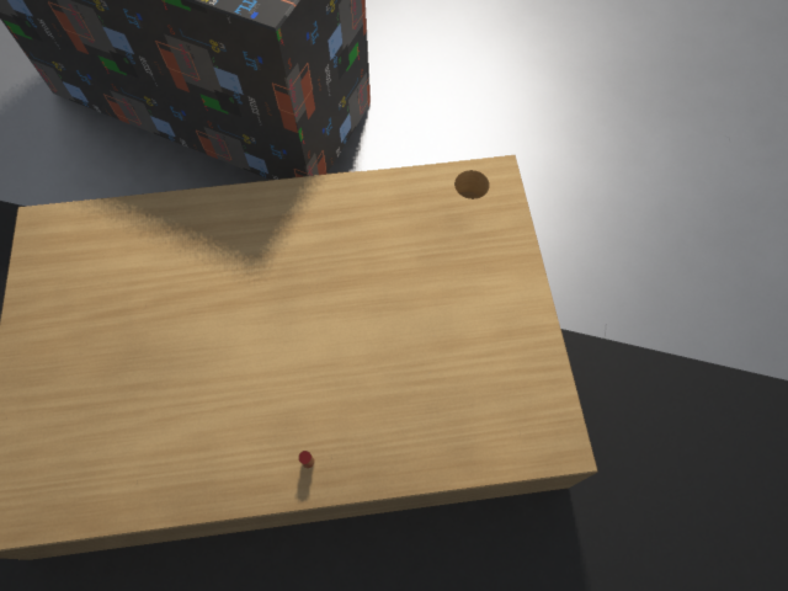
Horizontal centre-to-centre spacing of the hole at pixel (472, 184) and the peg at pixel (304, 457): 132 mm
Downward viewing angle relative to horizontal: 65°
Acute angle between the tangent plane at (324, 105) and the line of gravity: 0°
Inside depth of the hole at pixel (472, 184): 16 mm
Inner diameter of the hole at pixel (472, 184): 15 mm
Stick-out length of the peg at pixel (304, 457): 9 mm
